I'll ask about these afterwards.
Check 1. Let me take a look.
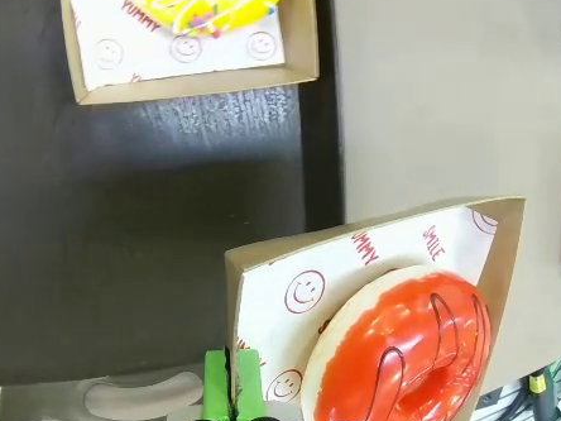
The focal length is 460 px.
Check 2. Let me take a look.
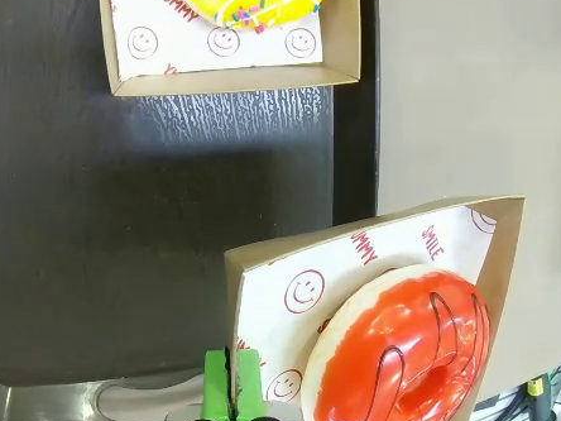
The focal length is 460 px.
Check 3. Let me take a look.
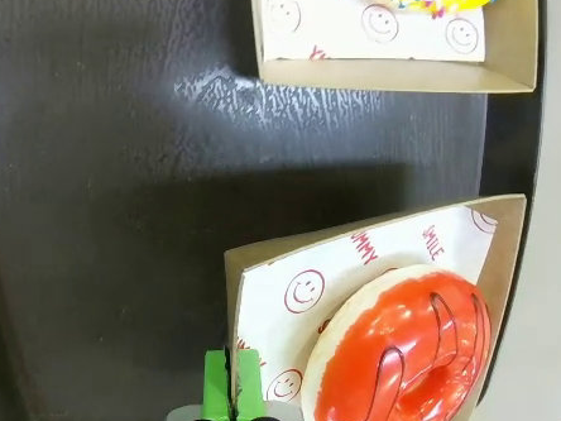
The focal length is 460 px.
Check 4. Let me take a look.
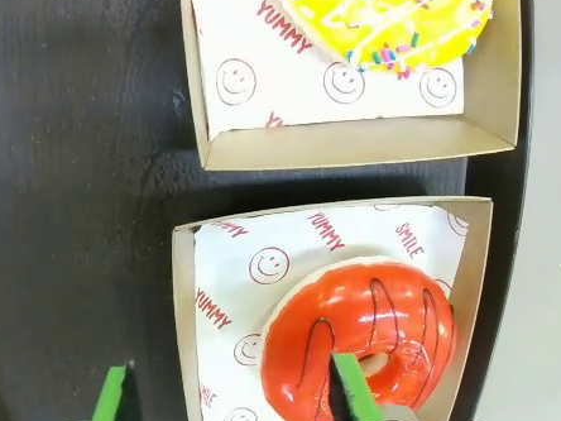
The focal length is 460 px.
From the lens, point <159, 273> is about 0.20 m away.
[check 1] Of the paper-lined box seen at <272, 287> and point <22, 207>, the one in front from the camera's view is the paper-lined box seen at <272, 287>.
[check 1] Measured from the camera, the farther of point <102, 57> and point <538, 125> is point <538, 125>.
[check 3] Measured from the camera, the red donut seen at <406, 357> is 0.15 m away.
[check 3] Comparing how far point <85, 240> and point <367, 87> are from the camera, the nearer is point <367, 87>.
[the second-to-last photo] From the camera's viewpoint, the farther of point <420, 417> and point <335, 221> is point <335, 221>.
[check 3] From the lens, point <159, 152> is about 0.19 m away.
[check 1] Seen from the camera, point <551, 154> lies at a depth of 0.37 m.
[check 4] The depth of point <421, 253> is 0.21 m.
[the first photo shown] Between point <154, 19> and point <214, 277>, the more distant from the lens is point <214, 277>.
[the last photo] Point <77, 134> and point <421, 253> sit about 0.16 m from each other.
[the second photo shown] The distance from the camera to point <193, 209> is 0.27 m.
